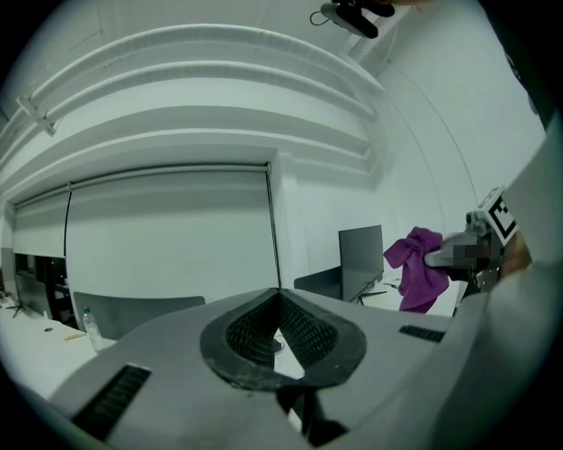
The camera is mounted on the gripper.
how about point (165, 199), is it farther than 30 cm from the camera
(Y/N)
Y

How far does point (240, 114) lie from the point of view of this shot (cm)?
71.3 cm

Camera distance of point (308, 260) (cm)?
79.4 cm

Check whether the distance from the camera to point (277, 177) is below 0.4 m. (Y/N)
N

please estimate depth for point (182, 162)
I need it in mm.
757 mm

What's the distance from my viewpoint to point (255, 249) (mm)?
889 mm

